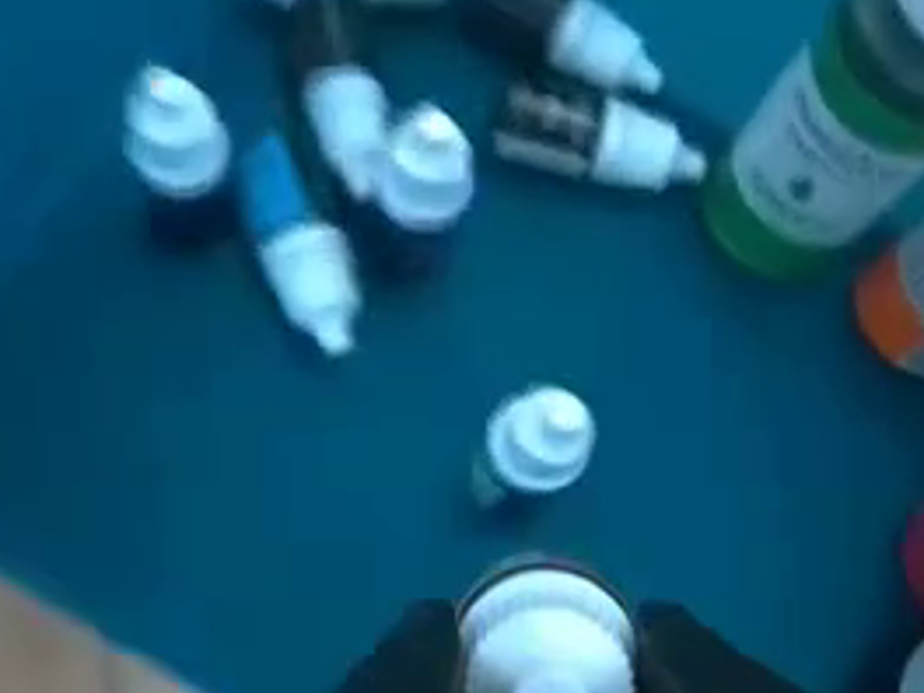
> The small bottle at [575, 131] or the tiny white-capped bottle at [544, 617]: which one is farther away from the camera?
The small bottle.
